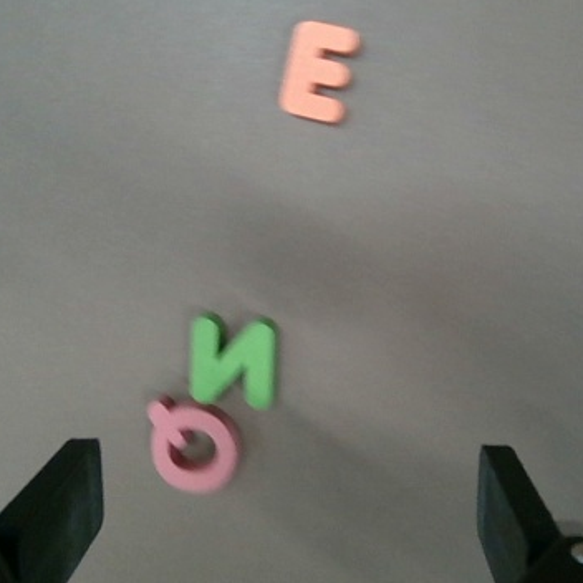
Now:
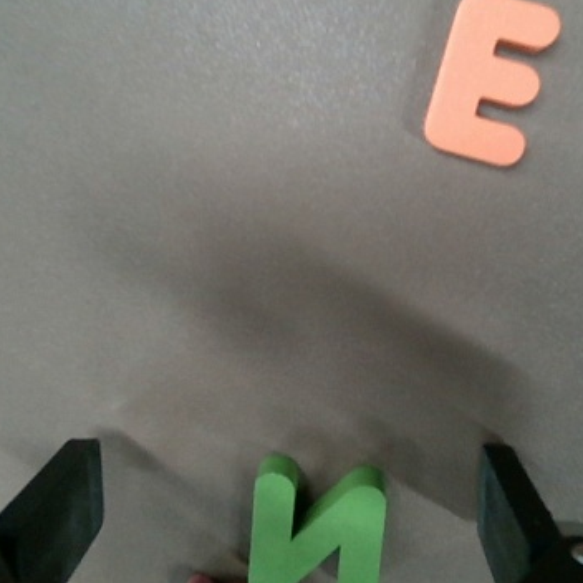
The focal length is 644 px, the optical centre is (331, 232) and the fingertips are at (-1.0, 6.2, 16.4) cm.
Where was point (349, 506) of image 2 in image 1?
[250, 337]
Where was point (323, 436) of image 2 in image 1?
[235, 297]
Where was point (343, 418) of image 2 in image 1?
[247, 287]
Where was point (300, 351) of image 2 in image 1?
[218, 244]
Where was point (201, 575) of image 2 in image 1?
[162, 393]
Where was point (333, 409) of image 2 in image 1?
[241, 281]
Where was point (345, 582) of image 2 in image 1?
[251, 388]
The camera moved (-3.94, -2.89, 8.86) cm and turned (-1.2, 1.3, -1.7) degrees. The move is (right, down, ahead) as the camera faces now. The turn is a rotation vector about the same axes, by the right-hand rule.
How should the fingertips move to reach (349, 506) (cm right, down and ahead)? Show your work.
Match in image 1: (250, 337)
Lens distortion: small
Corrected for the turn = (250, 337) rotated by (1.2, -1.3, 1.7) degrees = (233, 321)
Disparity in y = 321 - 506 = -185 px
Pixels from centre = 321 - 232 = 89 px
Depth = (focal length * move down - pixels from centre * move ahead) / disparity = (644 * (-2.89) - 89 * 8.86) / (-185) = (-1861.16 - 788.54) / (-185) = -2649.7 / (-185) = 14.3 cm
Right of the camera = (x - centre x) * depth / focal length = (349 - 331) * 14.3 / 644 = 0.4 cm
Down from the camera = (y - centre y) * depth / focal length = (506 - 232) * 14.3 / 644 = 6.1 cm
Offset = (right, down, depth) - fingertips = (0.4, 6.1, 14.3) - (-1.0, 6.2, 16.4) = (1.4, -0.1, -2.1) cm
Would closing now pinch that exact spot? yes
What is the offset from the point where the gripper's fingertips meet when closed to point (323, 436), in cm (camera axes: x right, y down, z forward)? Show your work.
Match in image 1: (235, 297)
Lens distortion: small
Corrected for the turn = (235, 297) rotated by (1.2, -1.3, 1.7) degrees = (219, 281)
Disparity in y = 281 - 436 = -155 px
Pixels from centre = 281 - 232 = 49 px
Depth = (focal length * move down - pixels from centre * move ahead) / disparity = (644 * (-2.89) - 49 * 8.86) / (-155) = (-1861.16 - 434.14) / (-155) = -2295.3 / (-155) = 14.8 cm
Right of the camera = (x - centre x) * depth / focal length = (323 - 331) * 14.8 / 644 = -0.2 cm
Down from the camera = (y - centre y) * depth / focal length = (436 - 232) * 14.8 / 644 = 4.7 cm
Offset = (right, down, depth) - fingertips = (-0.2, 4.7, 14.8) - (-1.0, 6.2, 16.4) = (0.8, -1.5, -1.6) cm
Would closing now pinch that exact spot? maybe
